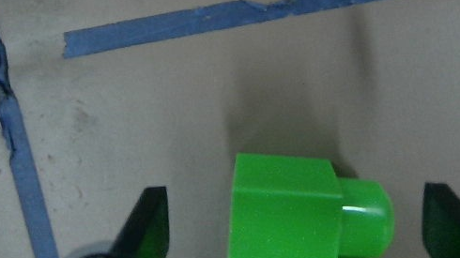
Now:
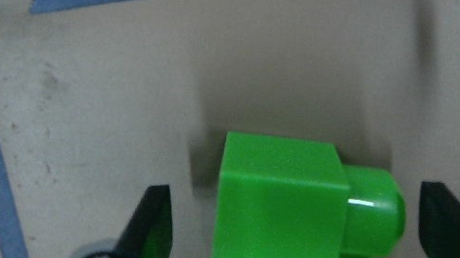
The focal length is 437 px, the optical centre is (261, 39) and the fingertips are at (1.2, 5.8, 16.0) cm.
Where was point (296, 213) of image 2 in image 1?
[298, 220]
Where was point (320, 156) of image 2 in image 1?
[317, 170]
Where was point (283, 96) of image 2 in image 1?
[282, 119]
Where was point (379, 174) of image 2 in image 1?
[370, 184]
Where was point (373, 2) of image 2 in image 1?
[356, 34]
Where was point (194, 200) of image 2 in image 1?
[210, 214]
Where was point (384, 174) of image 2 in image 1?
[374, 184]
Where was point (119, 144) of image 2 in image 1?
[142, 169]
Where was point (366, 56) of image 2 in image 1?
[353, 81]
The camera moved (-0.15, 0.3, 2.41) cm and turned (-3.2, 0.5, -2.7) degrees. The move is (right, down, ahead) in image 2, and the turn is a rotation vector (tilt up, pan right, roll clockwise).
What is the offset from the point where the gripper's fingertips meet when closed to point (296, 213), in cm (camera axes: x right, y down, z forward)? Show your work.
Match in image 1: (298, 220)
Lens distortion: small
Without the rotation = (298, 220) rotated by (3.2, -0.5, 2.7) degrees = (286, 193)
Parallax in y = 193 - 213 = -20 px
Pixels from centre = 193 - 39 = 154 px
Depth = (focal length * move down - pixels from centre * move ahead) / parallax = (437 * 0.3 - 154 * 2.41) / (-20) = (131.1 - 371.14) / (-20) = -240.04 / (-20) = 12.0 cm
Right of the camera = (x - centre x) * depth / focal length = (296 - 261) * 12.0 / 437 = 1.0 cm
Down from the camera = (y - centre y) * depth / focal length = (213 - 39) * 12.0 / 437 = 4.8 cm
Offset = (right, down, depth) - fingertips = (1.0, 4.8, 12.0) - (1.2, 5.8, 16.0) = (-0.2, -1.0, -4.0) cm
Between the fingers? maybe
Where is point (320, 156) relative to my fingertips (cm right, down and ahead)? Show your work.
Match in image 1: (317, 170)
Lens distortion: small
Without the rotation = (317, 170) rotated by (3.2, -0.5, 2.7) degrees = (307, 146)
Parallax in x = 307 - 320 = -13 px
Pixels from centre = 307 - 261 = 46 px
Depth = (focal length * move right - pixels from centre * move ahead) / parallax = (437 * (-0.15) - 46 * 2.41) / (-13) = (-65.55 - 110.86) / (-13) = -176.41 / (-13) = 13.6 cm
Right of the camera = (x - centre x) * depth / focal length = (320 - 261) * 13.6 / 437 = 1.8 cm
Down from the camera = (y - centre y) * depth / focal length = (156 - 39) * 13.6 / 437 = 3.6 cm
Offset = (right, down, depth) - fingertips = (1.8, 3.6, 13.6) - (1.2, 5.8, 16.0) = (0.6, -2.2, -2.4) cm
Between the fingers? no
